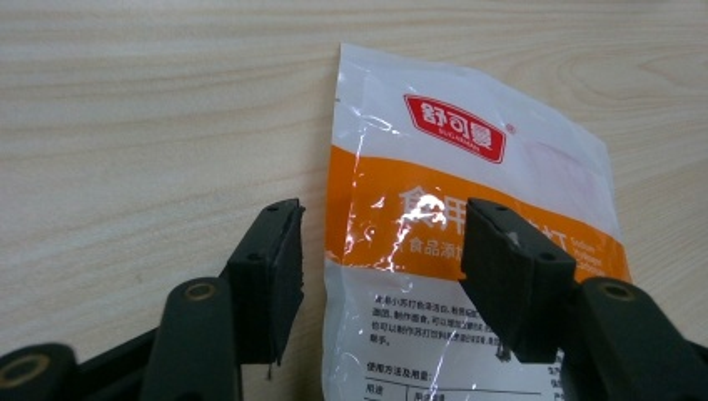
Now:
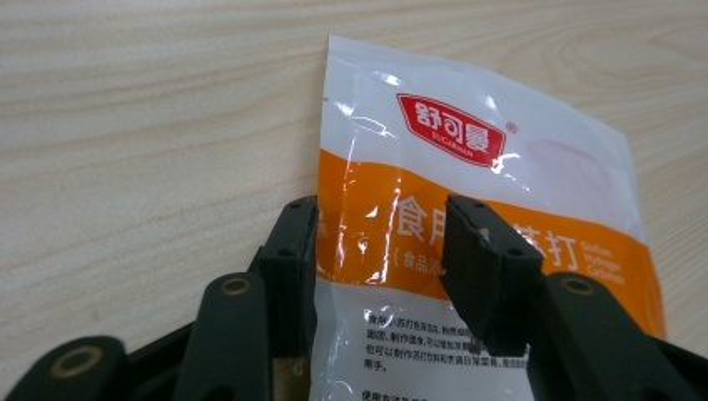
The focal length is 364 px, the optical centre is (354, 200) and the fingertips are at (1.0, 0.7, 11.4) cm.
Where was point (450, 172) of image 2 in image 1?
[456, 165]
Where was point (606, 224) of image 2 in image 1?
[590, 223]
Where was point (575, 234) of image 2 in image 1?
[565, 230]
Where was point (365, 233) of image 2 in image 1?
[372, 222]
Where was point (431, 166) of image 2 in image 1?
[438, 159]
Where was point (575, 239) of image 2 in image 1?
[566, 235]
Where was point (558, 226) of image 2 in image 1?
[552, 221]
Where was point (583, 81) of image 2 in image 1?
[577, 98]
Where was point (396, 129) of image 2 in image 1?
[403, 127]
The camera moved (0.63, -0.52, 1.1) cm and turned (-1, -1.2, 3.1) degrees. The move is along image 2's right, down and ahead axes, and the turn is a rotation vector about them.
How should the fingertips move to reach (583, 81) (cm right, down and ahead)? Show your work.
In image 1: (577, 98)
Lens distortion: small
With the camera's turn undone = (577, 98) rotated by (1, 1.2, -3.1) degrees = (583, 77)
Shift in y = 77 - 81 = -4 px, too small to triangulate
Depth ≈ 18.1 cm
Right of the camera = (x - centre x) × depth / focal length = (583 - 354) × 18.1 / 364 = 11.4 cm
Down from the camera = (y - centre y) × depth / focal length = (81 - 200) × 18.1 / 364 = -5.9 cm
Offset = (right, down, depth) - fingertips = (11.4, -5.9, 18.1) - (1.0, 0.7, 11.4) = (10.4, -6.6, 6.7) cm
Between the fingers? no
